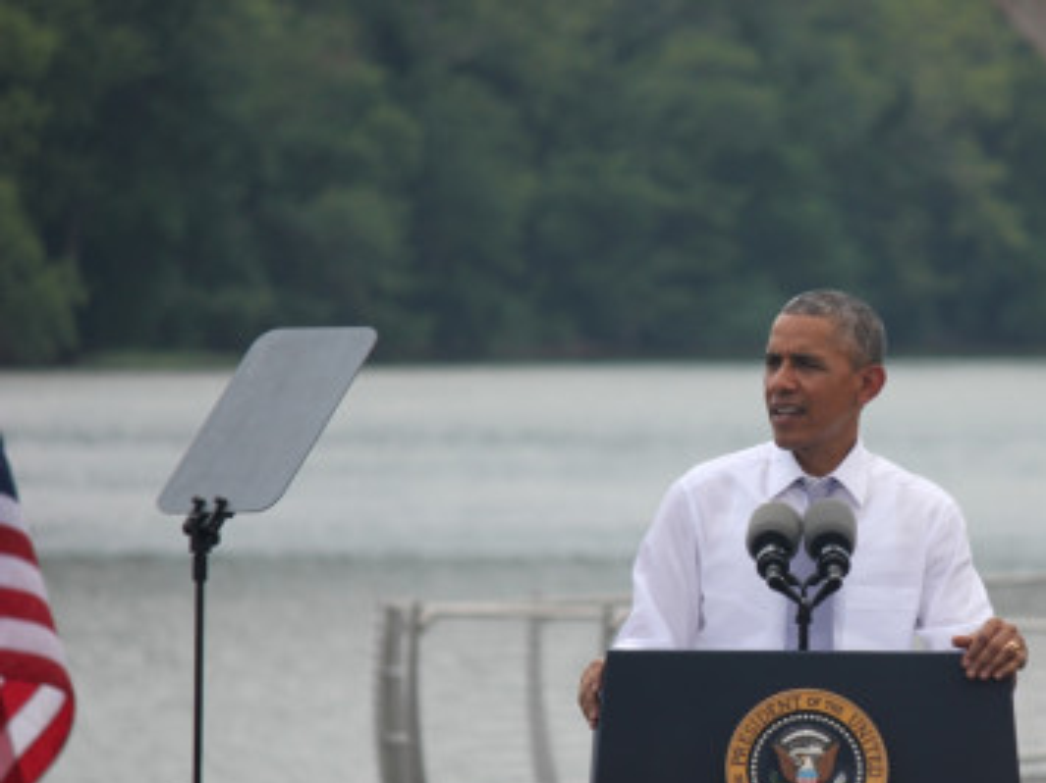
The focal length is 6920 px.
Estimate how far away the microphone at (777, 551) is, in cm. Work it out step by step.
Edge pixels: (779, 500), (770, 587)
Actual size parallel to the image plane ≈ 16.4 cm
Size in pixels = √((779 - 770)² + (587 - 500)²) = 87 px
Distance from the camera = focal length × actual size / size in pixels = 6920 × 16.4 / 87 = 1304.5 cm
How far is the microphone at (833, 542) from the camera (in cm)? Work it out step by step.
Edge pixels: (835, 495), (835, 588)
Actual size parallel to the image plane ≈ 17.4 cm
Size in pixels = 588 - 495 = 93 px
Distance from the camera = focal length × actual size / size in pixels = 6920 × 17.4 / 93 = 1294.7 cm
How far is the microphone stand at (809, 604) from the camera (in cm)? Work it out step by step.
Edge pixels: (842, 561), (797, 650)
Actual size parallel to the image plane ≈ 18.9 cm
Size in pixels = √((842 - 797)² + (650 - 561)²) = 100 px
Distance from the camera = focal length × actual size / size in pixels = 6920 × 18.9 / 100 = 1307.9 cm
